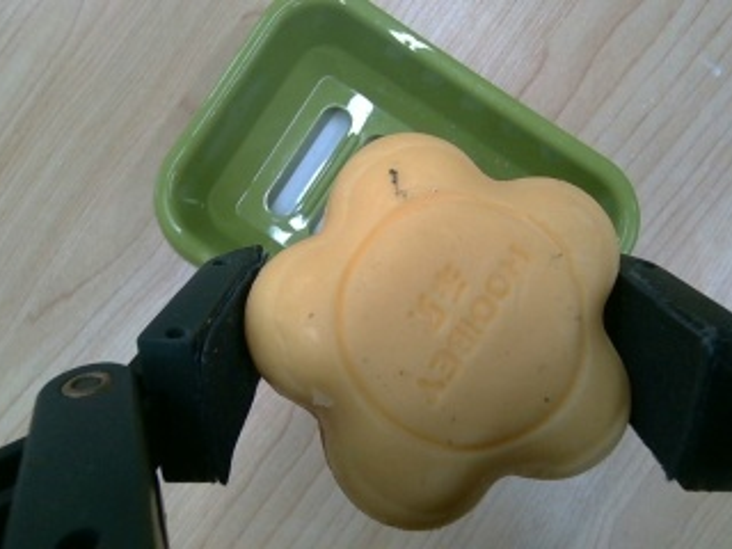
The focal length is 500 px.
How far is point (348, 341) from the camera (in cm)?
6.6
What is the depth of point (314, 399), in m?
0.071
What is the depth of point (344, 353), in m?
0.067
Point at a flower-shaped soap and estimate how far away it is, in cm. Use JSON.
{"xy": [426, 335], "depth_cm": 6.7}
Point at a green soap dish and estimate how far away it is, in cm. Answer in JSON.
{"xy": [337, 81], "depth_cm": 16.6}
